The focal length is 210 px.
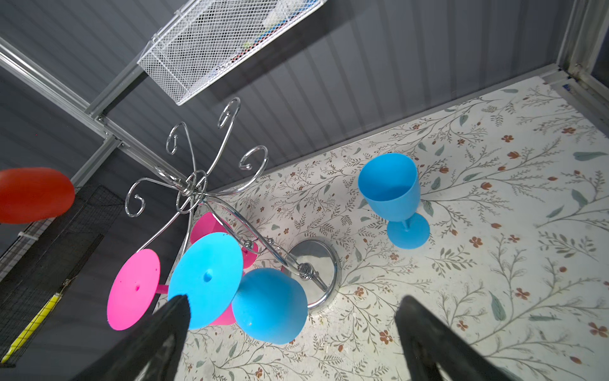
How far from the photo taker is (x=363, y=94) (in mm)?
569

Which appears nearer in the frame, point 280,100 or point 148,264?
point 148,264

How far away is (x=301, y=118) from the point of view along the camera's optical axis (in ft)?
2.123

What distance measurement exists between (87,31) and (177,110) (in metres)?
0.249

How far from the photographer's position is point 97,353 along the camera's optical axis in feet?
2.003

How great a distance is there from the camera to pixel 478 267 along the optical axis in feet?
1.086

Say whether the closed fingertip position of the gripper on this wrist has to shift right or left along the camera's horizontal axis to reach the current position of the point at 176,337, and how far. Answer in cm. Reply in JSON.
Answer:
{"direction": "left", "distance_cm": 4.5}

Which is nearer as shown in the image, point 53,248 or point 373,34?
point 373,34

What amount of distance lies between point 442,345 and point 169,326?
9.4cm

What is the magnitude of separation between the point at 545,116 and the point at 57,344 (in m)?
1.204

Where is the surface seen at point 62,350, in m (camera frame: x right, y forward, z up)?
(-0.603, 0.556, -0.405)

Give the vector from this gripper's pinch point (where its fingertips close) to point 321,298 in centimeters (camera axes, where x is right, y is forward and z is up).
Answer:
(5.7, 32.3, -15.7)

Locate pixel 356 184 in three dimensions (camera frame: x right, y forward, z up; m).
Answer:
(0.160, 0.544, 0.002)

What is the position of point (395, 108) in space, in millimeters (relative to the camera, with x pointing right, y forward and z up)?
(281, 587, 199)

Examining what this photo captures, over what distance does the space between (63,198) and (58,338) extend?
478mm

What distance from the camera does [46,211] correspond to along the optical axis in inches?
12.69

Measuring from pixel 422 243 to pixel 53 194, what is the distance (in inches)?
24.36

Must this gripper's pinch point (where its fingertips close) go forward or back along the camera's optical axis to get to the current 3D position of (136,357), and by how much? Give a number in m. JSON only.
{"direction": "back", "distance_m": 0.030}

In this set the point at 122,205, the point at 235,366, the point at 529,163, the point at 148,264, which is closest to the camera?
the point at 148,264

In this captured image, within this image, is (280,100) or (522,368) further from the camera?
(280,100)

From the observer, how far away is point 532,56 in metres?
0.459

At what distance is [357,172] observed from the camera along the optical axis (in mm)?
565

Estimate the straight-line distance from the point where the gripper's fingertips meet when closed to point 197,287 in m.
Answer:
0.124

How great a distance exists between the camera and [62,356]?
1.817 feet

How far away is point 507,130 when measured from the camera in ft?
1.369

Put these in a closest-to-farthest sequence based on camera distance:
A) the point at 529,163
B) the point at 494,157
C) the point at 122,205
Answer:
the point at 529,163 < the point at 494,157 < the point at 122,205

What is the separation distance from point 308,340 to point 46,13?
3.003ft
